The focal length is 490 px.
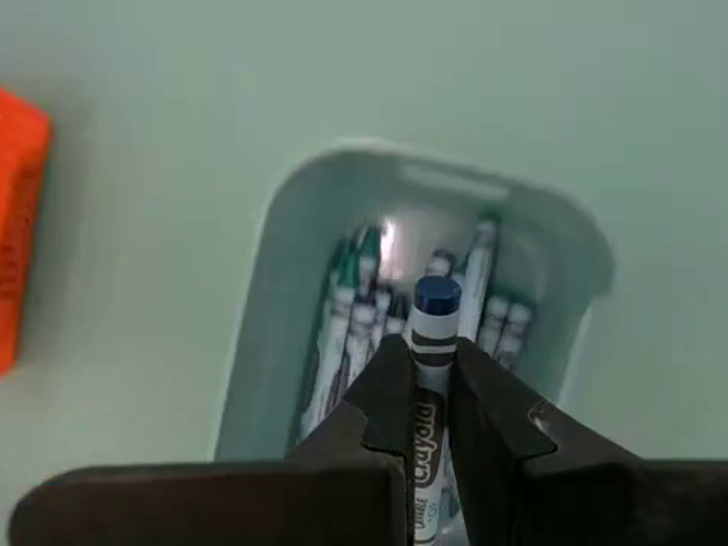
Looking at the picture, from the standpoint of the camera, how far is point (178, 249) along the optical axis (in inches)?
8.86

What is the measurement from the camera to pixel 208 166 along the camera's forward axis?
0.723 feet

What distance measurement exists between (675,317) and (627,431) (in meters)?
0.049

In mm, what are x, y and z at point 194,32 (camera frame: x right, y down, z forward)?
(-74, -105, 218)

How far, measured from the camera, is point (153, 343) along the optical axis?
0.753ft

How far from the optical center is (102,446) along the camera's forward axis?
237mm

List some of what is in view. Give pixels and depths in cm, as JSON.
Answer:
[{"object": "blue crayon", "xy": [439, 296], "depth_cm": 9.0}]

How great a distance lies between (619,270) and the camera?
0.621 feet

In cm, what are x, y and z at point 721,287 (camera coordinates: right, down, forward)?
(13.8, 0.6, 18.2)

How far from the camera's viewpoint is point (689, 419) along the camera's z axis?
0.186 m

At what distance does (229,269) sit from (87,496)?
0.621ft

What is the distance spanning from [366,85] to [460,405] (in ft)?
0.525

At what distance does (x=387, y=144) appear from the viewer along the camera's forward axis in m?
0.205

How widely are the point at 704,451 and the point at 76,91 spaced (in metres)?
0.311

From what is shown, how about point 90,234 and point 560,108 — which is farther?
point 90,234

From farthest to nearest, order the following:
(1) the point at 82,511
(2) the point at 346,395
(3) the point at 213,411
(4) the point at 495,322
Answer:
(3) the point at 213,411 → (4) the point at 495,322 → (2) the point at 346,395 → (1) the point at 82,511

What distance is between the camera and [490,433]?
0.218 feet

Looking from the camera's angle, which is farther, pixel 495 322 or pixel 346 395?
pixel 495 322
